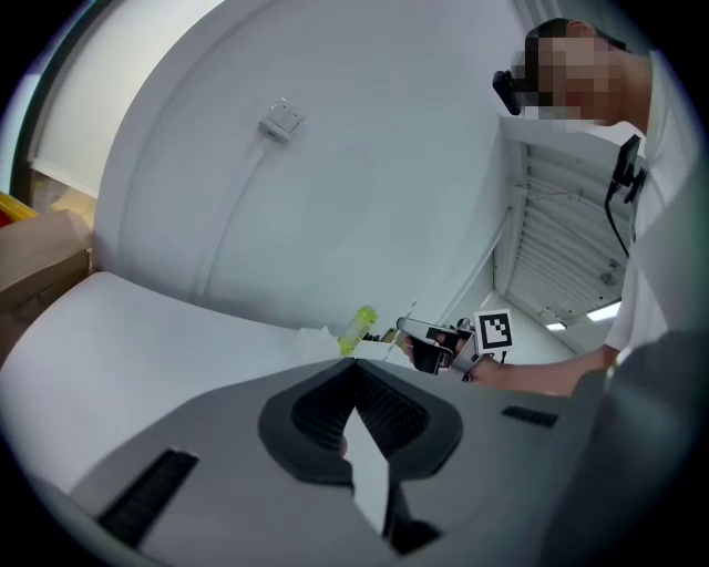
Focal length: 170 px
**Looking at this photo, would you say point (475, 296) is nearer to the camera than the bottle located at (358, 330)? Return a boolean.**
false

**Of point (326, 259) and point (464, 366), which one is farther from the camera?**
point (326, 259)

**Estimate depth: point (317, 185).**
approximately 43.2 cm

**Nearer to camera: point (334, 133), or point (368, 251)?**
point (334, 133)

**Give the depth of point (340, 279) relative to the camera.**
approximately 66.2 cm

